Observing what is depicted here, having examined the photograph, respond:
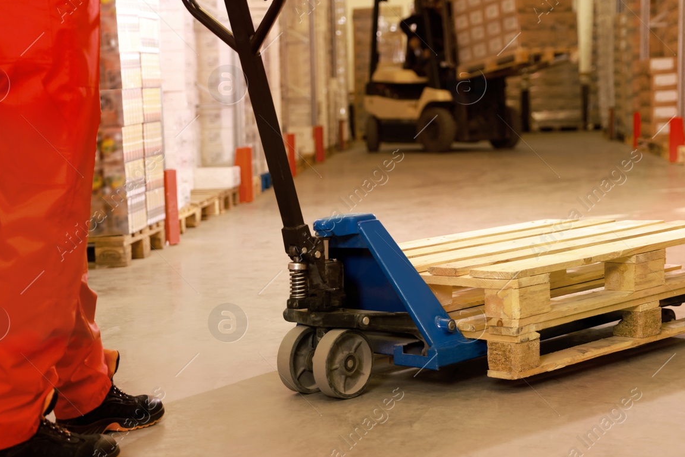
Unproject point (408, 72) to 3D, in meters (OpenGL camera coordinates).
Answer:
(0.99, 2.36, -13.98)

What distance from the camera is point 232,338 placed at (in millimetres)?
3940

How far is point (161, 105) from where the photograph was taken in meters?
6.22

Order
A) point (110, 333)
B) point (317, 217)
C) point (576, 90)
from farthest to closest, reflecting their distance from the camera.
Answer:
1. point (576, 90)
2. point (317, 217)
3. point (110, 333)

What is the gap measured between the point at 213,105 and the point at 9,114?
607 centimetres

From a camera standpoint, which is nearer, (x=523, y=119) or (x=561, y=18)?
(x=561, y=18)

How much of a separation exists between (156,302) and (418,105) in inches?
388

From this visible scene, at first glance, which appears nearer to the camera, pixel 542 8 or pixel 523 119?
pixel 542 8

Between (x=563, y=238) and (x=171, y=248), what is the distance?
131 inches

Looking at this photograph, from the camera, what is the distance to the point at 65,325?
8.10 feet

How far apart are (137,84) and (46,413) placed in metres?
3.55

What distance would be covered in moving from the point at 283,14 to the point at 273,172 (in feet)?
31.4

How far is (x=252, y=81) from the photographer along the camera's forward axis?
282 centimetres

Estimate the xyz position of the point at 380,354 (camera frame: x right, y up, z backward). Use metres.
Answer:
(0.14, -0.44, -3.31)

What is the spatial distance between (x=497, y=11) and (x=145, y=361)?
988cm

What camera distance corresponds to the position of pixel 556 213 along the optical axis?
23.9 feet

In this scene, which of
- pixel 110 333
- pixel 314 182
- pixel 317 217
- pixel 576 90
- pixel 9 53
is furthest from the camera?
pixel 576 90

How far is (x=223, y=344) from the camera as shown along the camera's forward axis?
385 centimetres

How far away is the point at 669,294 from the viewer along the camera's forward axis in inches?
139

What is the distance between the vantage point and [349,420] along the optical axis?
9.41 ft

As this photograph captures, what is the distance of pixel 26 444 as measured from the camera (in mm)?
2499

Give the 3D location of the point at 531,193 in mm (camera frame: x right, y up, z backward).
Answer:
(1772, 331, -8728)

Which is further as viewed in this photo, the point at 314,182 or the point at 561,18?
the point at 561,18
